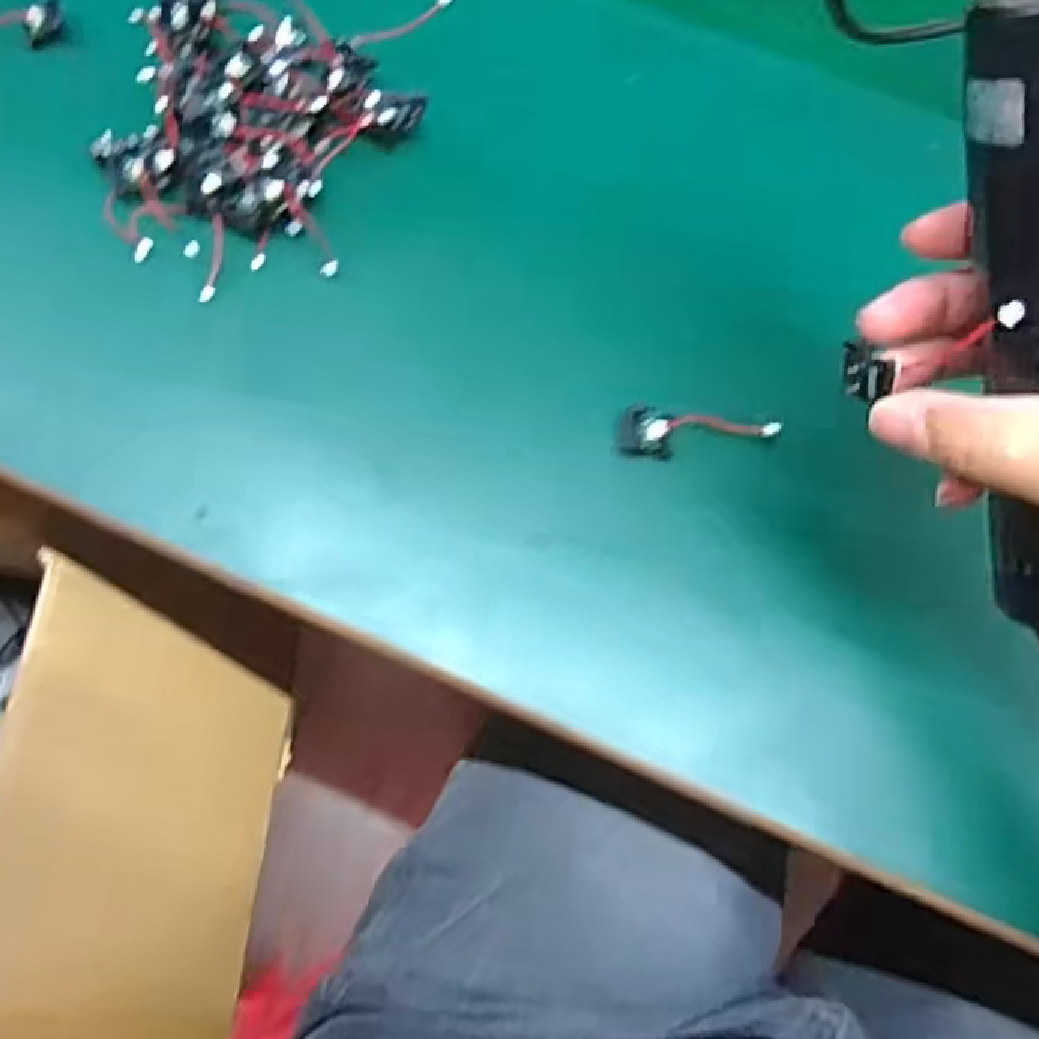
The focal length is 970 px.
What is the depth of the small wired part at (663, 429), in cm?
42.3
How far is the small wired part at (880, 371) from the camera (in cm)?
30.0
